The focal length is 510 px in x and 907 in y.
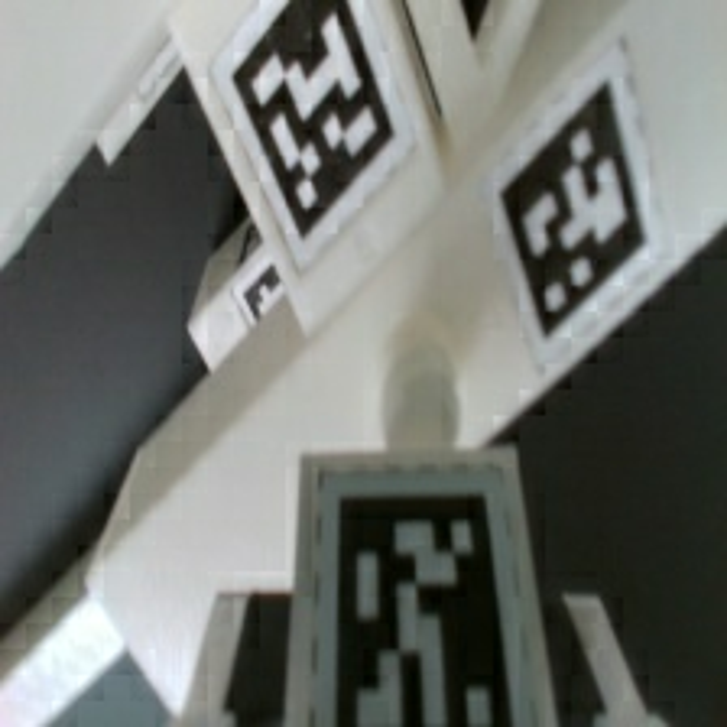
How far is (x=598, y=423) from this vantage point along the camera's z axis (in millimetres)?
218

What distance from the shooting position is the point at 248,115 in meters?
0.087

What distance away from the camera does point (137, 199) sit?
193mm

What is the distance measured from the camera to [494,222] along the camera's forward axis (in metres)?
0.091

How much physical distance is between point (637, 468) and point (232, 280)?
0.577 ft

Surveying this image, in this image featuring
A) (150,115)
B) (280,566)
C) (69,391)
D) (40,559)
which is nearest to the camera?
(280,566)

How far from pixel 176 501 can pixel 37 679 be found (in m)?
0.164

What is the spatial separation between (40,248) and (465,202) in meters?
0.180

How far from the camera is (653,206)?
0.091m

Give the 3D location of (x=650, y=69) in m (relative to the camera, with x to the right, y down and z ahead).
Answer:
(0.046, -0.027, 0.085)

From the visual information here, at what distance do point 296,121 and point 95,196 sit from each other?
139 millimetres

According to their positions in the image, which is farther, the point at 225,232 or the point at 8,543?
the point at 8,543

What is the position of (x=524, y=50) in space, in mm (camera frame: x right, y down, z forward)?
(28, -32, 94)

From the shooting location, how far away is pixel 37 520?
0.234 m

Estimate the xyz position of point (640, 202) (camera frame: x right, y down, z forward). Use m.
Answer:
(0.048, -0.015, 0.091)

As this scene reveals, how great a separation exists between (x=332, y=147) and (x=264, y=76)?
0.013 meters

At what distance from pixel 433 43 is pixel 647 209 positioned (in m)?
0.041

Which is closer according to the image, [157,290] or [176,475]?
[176,475]

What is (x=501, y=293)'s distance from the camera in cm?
9.5

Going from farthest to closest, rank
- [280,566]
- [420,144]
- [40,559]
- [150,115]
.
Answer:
1. [40,559]
2. [150,115]
3. [280,566]
4. [420,144]

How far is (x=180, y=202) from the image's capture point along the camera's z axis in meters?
0.193

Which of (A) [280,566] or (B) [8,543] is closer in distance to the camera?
(A) [280,566]

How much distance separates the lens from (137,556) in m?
0.109
